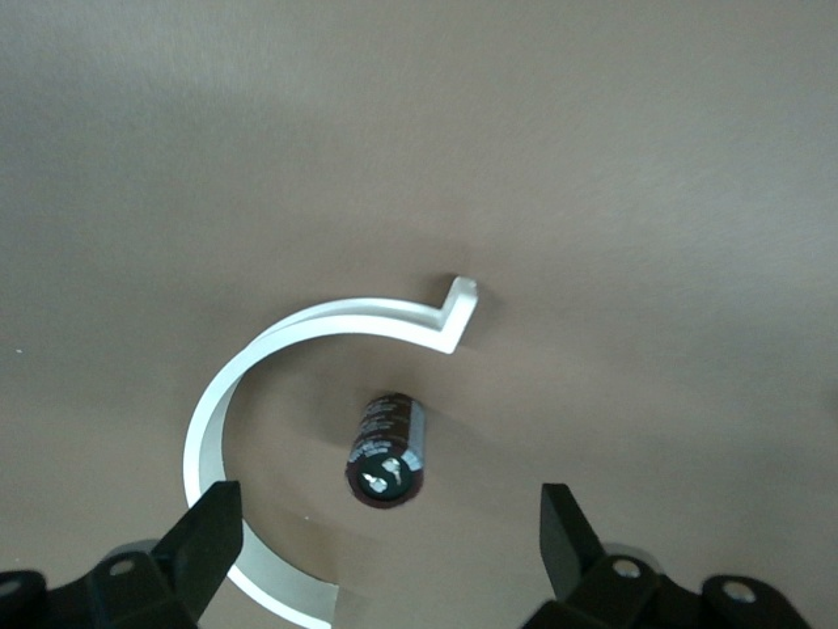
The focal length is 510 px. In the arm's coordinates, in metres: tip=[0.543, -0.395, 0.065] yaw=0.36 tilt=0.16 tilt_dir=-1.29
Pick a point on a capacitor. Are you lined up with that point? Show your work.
Capacitor: at (386, 451)
Going straight down, the gripper lands at: (395, 473)
Error right in the image ≈ -0.003 m
Error up in the image ≈ 0.009 m
Image right, in the arm's axes = (cos(yaw), sin(yaw)) = (cos(0.36), sin(0.36)) = (0.936, 0.352)
Image up, in the arm's axes = (-sin(yaw), cos(yaw)) = (-0.352, 0.936)
Move = error right * image right + error up * image up = -0.003 * (0.936, 0.352) + 0.009 * (-0.352, 0.936) = (-0.006, 0.007) m
New position = tip + move = (0.543, -0.395) + (-0.006, 0.007) = (0.537, -0.388) m
Length of the move = sqrt((-0.006)^2 + 0.007^2) = 0.009 m
Lined up (within 0.02 m)? 0.009 < 0.02, so yes
